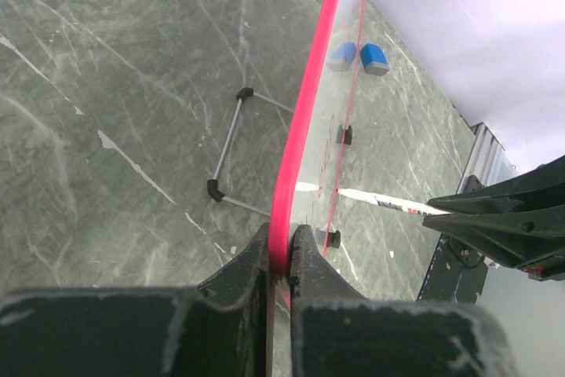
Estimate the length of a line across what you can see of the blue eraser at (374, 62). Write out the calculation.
Real span ≈ 5.9 cm
Edge pixels: (368, 43), (379, 76)
Apparent span = √((379 - 368)² + (76 - 43)²) = 35 px
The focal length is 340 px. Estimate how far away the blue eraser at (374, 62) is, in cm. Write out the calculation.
Distance = focal length × real span / apparent span = 340 × 5.9 / 35 = 57.3 cm
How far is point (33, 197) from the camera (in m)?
0.269
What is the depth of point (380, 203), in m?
0.291
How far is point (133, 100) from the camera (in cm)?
33.7
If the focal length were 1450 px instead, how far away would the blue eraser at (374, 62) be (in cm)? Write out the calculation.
Distance = focal length × real span / apparent span = 1450 × 5.9 / 35 = 244.4 cm
